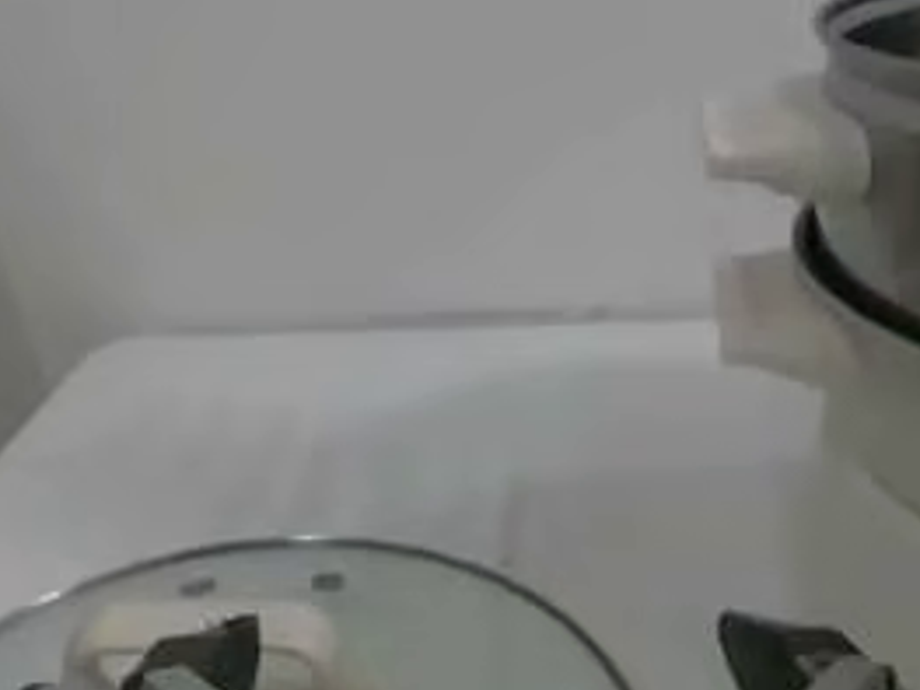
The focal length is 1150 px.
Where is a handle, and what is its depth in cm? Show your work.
Location: (785, 141)
Opposite edges: (704, 138), (862, 138)
Span in the image = 862 − 704 = 158 px
Actual span ≈ 4.7 cm
Distance from the camera = focal length × actual span / span in the image = 1150 × 4.7 / 158 = 34.2 cm
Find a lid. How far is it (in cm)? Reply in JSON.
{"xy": [418, 649], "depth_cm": 43.6}
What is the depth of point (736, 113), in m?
0.363
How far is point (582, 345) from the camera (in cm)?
68.5
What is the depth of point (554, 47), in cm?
66.0
